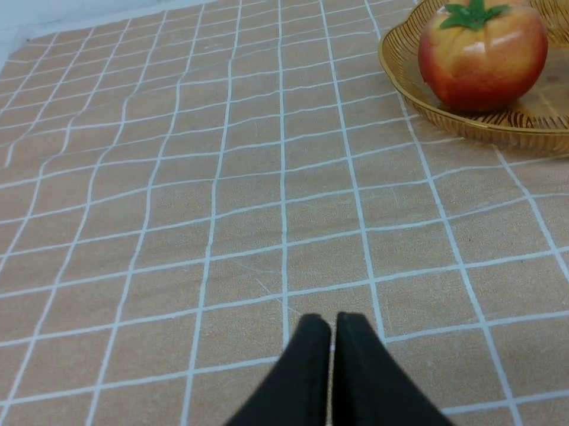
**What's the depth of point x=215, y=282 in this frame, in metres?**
Maybe 0.316 m.

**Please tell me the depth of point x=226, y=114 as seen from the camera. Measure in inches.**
It's 18.3 in away.

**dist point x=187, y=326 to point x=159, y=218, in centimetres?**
approx 10.3 cm

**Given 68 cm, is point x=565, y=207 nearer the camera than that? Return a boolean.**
true

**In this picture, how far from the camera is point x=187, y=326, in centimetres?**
Roughly 29.6 cm from the viewpoint.

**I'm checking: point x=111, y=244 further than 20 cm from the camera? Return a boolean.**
true

